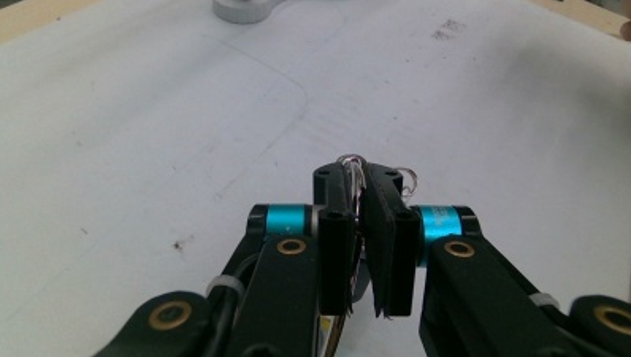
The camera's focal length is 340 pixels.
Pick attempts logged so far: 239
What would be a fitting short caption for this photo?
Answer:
Robot gripper over a white work surface
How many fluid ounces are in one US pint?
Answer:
16 fluid ounces
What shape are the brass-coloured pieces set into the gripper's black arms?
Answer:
Round rings
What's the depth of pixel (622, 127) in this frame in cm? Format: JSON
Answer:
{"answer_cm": 31.9}
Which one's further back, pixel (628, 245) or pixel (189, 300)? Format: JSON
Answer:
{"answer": "pixel (628, 245)"}
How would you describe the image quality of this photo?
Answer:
The picture is a little soft and grainy, with dull, muted lighting.
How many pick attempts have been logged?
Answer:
239 pick attempts
